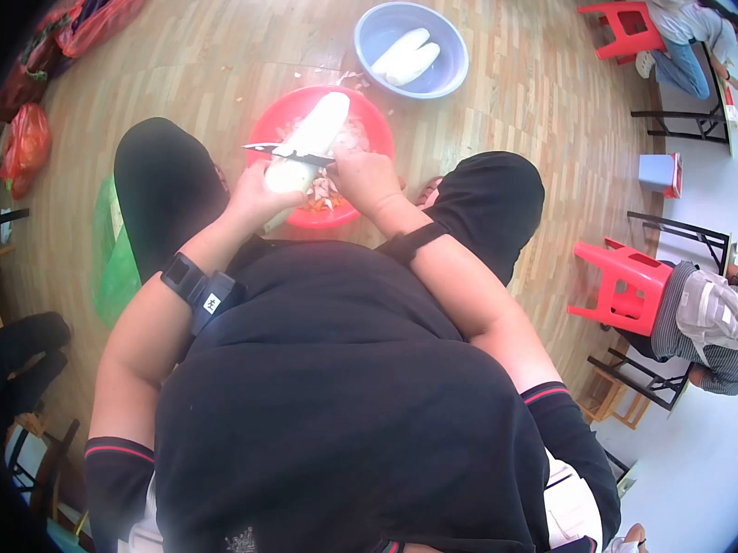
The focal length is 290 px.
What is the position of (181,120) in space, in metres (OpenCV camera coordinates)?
(-0.488, -0.387, 0.523)

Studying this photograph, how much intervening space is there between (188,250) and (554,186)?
114.1cm

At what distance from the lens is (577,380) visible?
135.2 centimetres

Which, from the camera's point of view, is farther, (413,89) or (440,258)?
(413,89)

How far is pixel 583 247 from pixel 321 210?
1.057 meters

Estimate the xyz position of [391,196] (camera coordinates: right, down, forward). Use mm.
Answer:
(27, -100, 345)

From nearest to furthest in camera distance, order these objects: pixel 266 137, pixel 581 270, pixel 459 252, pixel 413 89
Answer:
pixel 459 252
pixel 266 137
pixel 413 89
pixel 581 270

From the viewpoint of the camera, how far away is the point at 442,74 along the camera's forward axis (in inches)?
24.23

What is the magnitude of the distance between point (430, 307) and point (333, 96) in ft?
1.162

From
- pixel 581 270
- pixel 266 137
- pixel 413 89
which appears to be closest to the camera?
pixel 266 137

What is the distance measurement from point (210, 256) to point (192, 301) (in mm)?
51

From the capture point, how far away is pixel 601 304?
2.986 ft

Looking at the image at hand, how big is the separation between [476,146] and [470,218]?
1.787 feet

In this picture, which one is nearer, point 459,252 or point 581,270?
point 459,252

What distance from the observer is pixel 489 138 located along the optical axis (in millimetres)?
759

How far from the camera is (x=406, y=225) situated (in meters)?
0.331

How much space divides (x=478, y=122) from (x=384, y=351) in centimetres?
83.2

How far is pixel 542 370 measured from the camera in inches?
8.63

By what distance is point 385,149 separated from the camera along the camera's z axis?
0.610 metres

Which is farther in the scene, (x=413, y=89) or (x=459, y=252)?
(x=413, y=89)

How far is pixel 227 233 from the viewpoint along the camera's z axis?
0.890ft

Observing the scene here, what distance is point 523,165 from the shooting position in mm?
347

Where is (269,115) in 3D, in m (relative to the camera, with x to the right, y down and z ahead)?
(-0.217, -0.338, 0.505)
